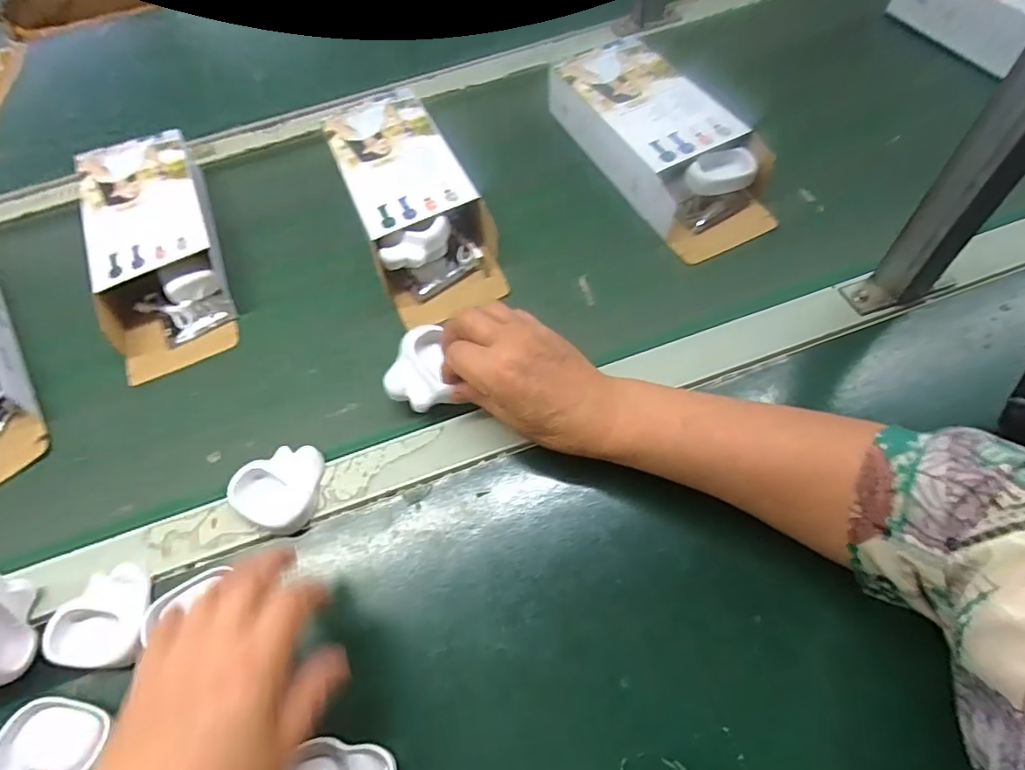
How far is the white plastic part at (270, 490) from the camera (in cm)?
39.1
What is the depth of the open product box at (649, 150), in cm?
49.5
